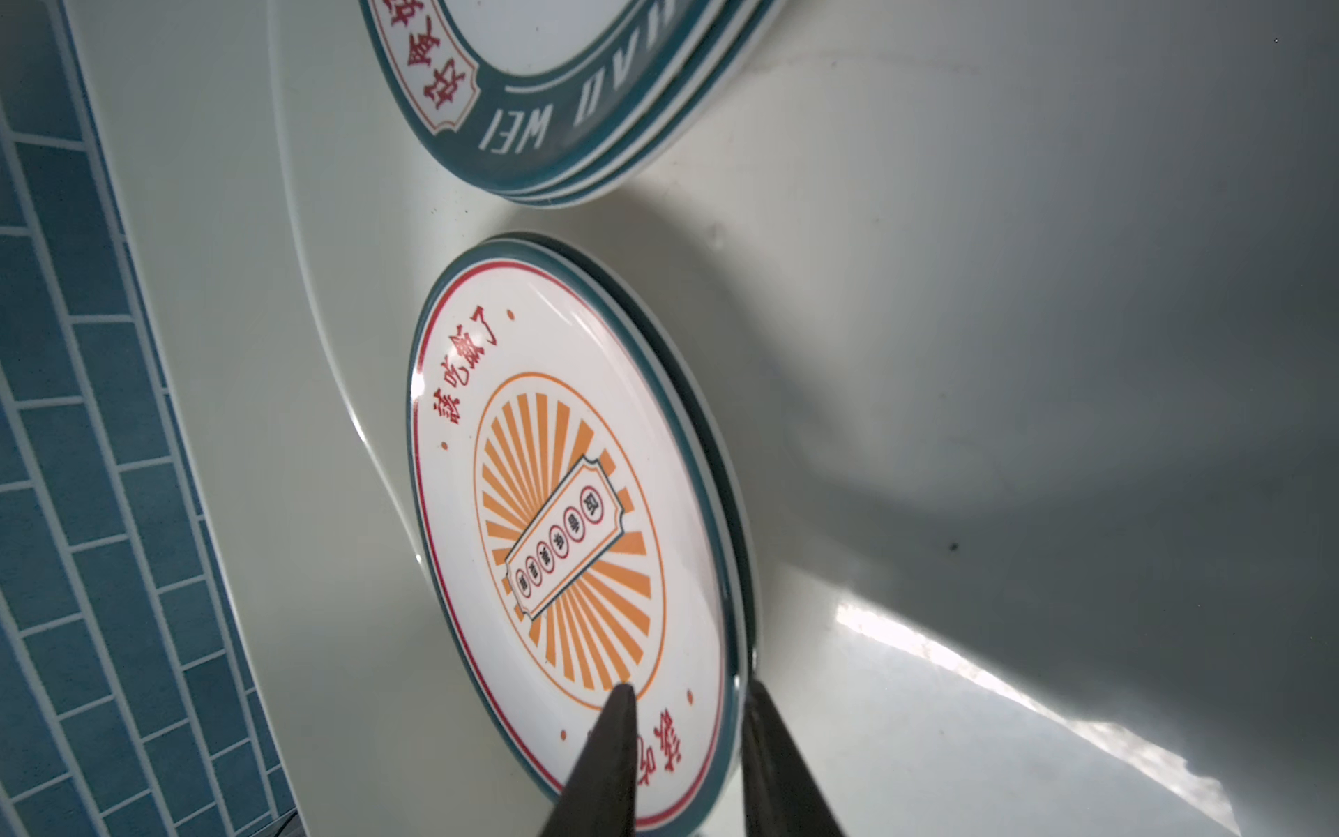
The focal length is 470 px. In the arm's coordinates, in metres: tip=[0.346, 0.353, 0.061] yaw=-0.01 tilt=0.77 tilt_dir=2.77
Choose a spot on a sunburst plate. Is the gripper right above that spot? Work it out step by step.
Sunburst plate: pixel (572, 520)
Going straight down, the gripper lands at: (709, 676)
Offset right in the image ~ -0.057 m
Offset up in the image ~ 0.016 m
Image right, in the arm's axes = (cos(yaw), sin(yaw)) = (cos(-0.01), sin(-0.01)) = (1.000, -0.010)
Image up, in the arm's axes = (-sin(yaw), cos(yaw)) = (0.010, 1.000)
Move = offset right * image right + offset up * image up = -0.057 * (1.000, -0.010) + 0.016 * (0.010, 1.000) = (-0.057, 0.017) m
Goal = tip + move = (0.346, 0.353) + (-0.057, 0.017) = (0.289, 0.370) m
Length of the move = sqrt((-0.057)**2 + 0.017**2) = 0.059 m
Lined up (within 0.02 m)? 0.059 >= 0.02, so no
